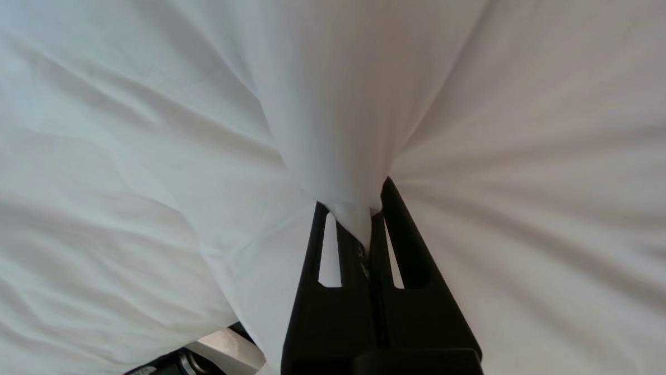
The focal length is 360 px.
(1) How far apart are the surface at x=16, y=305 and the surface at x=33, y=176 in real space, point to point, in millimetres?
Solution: The distance is about 114 millimetres.
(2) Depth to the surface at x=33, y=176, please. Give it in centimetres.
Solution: 24.9 centimetres or so.
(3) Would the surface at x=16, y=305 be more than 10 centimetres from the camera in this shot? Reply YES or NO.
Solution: YES
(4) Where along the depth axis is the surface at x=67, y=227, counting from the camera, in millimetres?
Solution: 267 millimetres.
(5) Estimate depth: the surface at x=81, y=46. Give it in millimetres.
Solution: 224 millimetres from the camera.
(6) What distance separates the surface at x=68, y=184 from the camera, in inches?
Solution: 10.1 inches, roughly.
